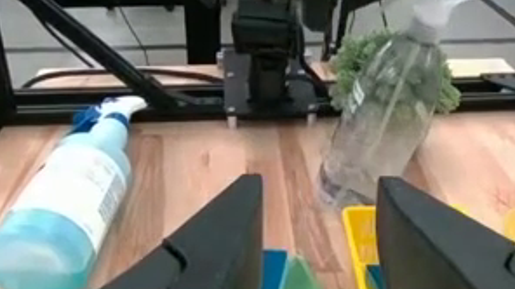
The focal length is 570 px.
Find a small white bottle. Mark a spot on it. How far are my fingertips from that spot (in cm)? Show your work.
Where the fingertips would meet: pixel (323, 199), depth ≈ 10.9 cm
Small white bottle: pixel (46, 239), depth ≈ 46.0 cm
Ahead = object depth - fingertip depth = 46.0 - 10.9 = 35.1 cm
Right of the fingertips ≈ -19.1 cm
Down from the fingertips ≈ 9.3 cm
Distance = √(ahead² + right² + down²) = √(35.1² + (-19.1)² + 9.3²) = 41.0 cm
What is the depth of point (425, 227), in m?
0.08
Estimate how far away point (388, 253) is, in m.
0.10
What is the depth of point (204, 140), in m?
0.73
